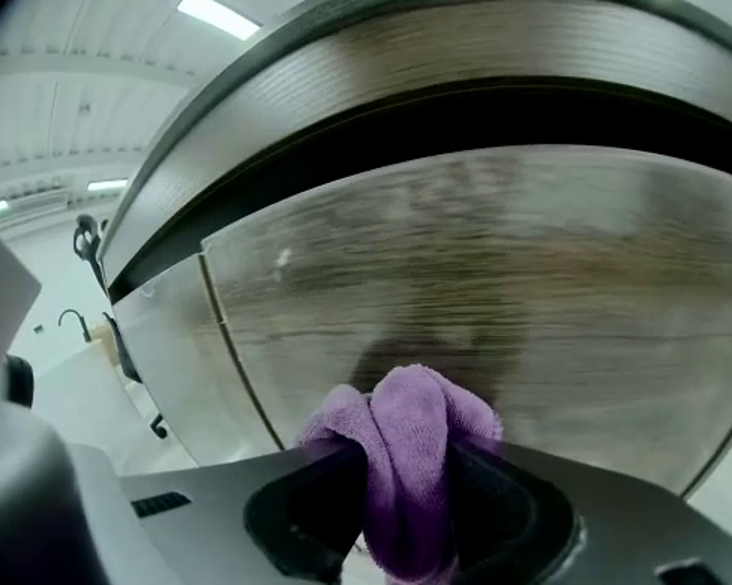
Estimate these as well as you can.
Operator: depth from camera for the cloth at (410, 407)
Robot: 8.3 cm
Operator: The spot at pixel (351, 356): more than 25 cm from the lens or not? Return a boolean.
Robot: False
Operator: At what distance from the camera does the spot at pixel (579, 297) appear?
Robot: 6.1 cm
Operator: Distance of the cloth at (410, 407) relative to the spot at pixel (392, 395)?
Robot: 0.9 cm
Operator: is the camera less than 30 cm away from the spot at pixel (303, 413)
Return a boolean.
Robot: True
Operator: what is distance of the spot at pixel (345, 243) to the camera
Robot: 9.6 cm
